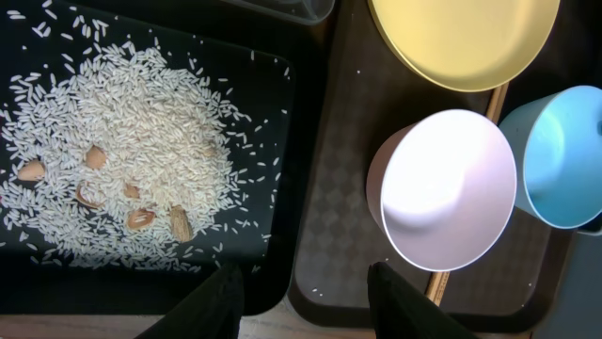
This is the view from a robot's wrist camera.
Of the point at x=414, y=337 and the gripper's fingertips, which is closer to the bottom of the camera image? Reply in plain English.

The point at x=414, y=337 is nearer the bottom of the camera image than the gripper's fingertips.

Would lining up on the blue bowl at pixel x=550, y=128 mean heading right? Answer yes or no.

yes

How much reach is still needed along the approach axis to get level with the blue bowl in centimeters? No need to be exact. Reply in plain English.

22 cm in the pointing direction.

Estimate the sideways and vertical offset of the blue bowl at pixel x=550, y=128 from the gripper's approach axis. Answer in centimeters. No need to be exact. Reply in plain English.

The alignment correction needed for the blue bowl at pixel x=550, y=128 in the gripper's own frame is 25 cm to the right and 2 cm down.

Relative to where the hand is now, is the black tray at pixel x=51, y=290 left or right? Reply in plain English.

Left, as far as I can tell.

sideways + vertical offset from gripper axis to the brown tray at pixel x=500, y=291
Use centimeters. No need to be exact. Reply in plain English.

Slide 20 cm to the right and 18 cm down.

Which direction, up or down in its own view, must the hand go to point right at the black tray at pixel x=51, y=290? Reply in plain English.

Down, in the camera frame.

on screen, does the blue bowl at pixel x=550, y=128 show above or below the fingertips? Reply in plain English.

In the picture, the blue bowl at pixel x=550, y=128 is above the fingertips.

